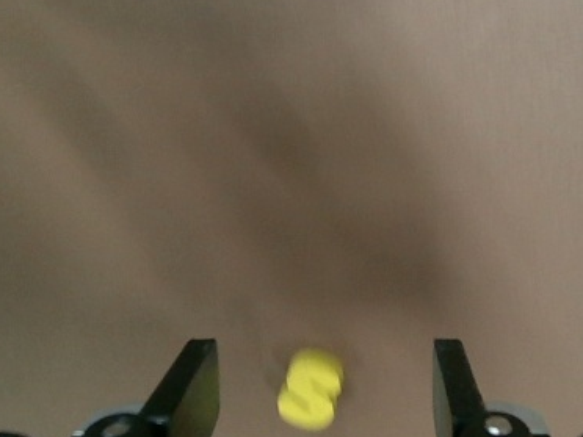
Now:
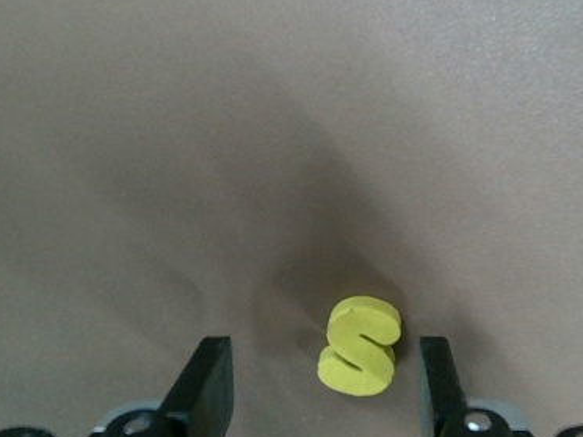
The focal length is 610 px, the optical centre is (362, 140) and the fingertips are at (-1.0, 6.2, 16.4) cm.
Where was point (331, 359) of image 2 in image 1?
[288, 397]
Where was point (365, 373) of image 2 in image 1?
[313, 413]
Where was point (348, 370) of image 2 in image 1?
[300, 409]
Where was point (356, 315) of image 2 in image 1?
[308, 364]
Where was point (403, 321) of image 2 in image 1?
[345, 372]
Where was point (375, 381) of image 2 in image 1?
[320, 420]
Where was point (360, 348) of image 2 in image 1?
[310, 391]
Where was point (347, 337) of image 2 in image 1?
[301, 381]
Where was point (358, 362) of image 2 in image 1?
[308, 403]
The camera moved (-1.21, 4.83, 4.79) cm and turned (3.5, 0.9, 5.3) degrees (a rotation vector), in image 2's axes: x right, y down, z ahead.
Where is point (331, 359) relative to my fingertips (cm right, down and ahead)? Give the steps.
In image 1: (288, 397)
Lens distortion: small
Corrected for the turn = (288, 397) rotated by (-3.5, -0.9, -5.3) degrees = (303, 449)
Disparity in y = 449 - 359 = 90 px
Pixels from centre = 449 - 140 = 309 px
Depth = (focal length · move down - pixels from centre · move ahead) / disparity = (610 · 4.83 - 309 · 4.79) / 90 = (2946.3 - 1480.11) / 90 = 1466.19 / 90 = 16.3 cm
Right of the camera = (x - centre x) · depth / focal length = (331 - 362) · 16.3 / 610 = -0.8 cm
Down from the camera = (y - centre y) · depth / focal length = (359 - 140) · 16.3 / 610 = 5.9 cm
Offset = (right, down, depth) - fingertips = (-0.8, 5.9, 16.3) - (-1.0, 6.2, 16.4) = (0.2, -0.3, -0.1) cm
Between the fingers? yes
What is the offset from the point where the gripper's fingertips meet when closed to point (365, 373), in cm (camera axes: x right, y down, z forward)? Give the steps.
In image 1: (313, 413)
Lens distortion: small
Corrected for the turn = (313, 413) rotated by (-3.5, -0.9, -5.3) degrees = (330, 463)
Disparity in y = 463 - 373 = 90 px
Pixels from centre = 463 - 140 = 323 px
Depth = (focal length · move down - pixels from centre · move ahead) / disparity = (610 · 4.83 - 323 · 4.79) / 90 = (2946.3 - 1547.17) / 90 = 1399.13 / 90 = 15.5 cm
Right of the camera = (x - centre x) · depth / focal length = (365 - 362) · 15.5 / 610 = 0.1 cm
Down from the camera = (y - centre y) · depth / focal length = (373 - 140) · 15.5 / 610 = 5.9 cm
Offset = (right, down, depth) - fingertips = (0.1, 5.9, 15.5) - (-1.0, 6.2, 16.4) = (1.1, -0.3, -0.9) cm
Between the fingers? yes
